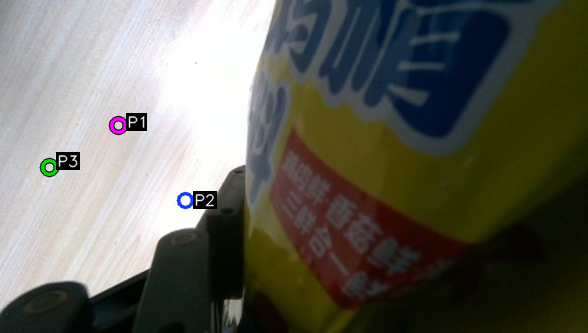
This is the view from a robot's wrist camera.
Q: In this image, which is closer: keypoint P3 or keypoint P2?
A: keypoint P3
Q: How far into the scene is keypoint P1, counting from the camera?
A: approx. 16.6 cm
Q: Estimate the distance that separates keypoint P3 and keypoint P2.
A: approx. 7.4 cm
